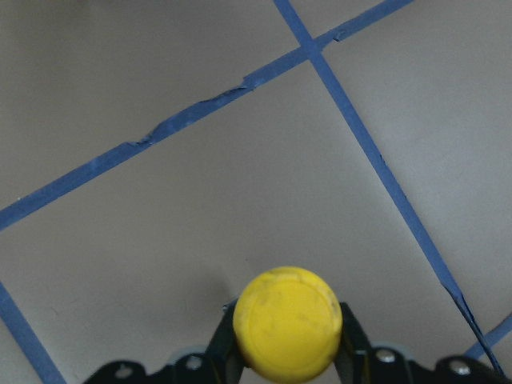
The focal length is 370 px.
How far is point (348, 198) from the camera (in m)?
0.248
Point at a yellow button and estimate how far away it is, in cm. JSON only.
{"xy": [286, 318], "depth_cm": 12.9}
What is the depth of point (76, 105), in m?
0.221
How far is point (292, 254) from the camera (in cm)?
23.9
